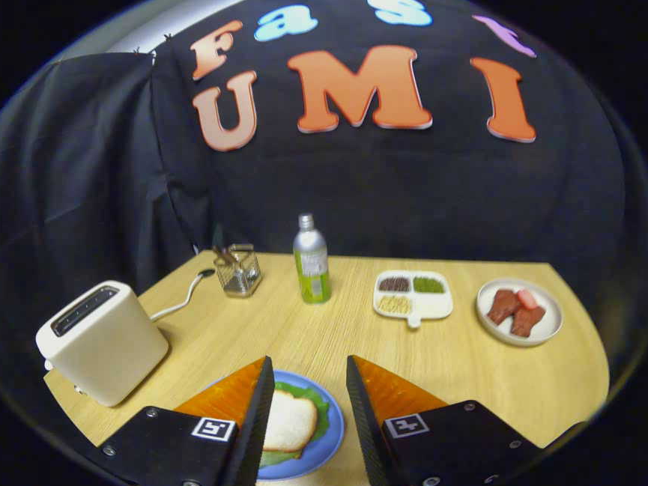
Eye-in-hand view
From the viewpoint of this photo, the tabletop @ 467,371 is 27.4 cm away.
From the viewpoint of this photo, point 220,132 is 77.3 cm away.
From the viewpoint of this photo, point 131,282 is 83.5 cm away.
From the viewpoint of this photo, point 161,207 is 92.5 cm away.
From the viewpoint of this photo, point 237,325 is 44.3 cm away.
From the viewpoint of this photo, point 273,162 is 75.0 cm away.
